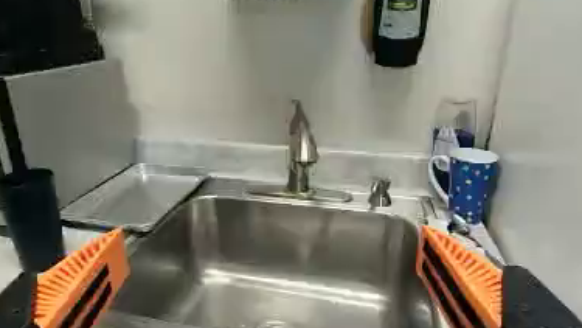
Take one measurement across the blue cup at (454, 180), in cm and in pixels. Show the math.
Physical size ≈ 14.4 cm
Endpoints: (429, 174), (491, 190)
Size in pixels = sqrt((491 - 429)^2 + (190 - 174)^2) = 64 px
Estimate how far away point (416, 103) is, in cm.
89.4
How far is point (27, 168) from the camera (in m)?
0.714
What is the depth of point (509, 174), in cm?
68.7
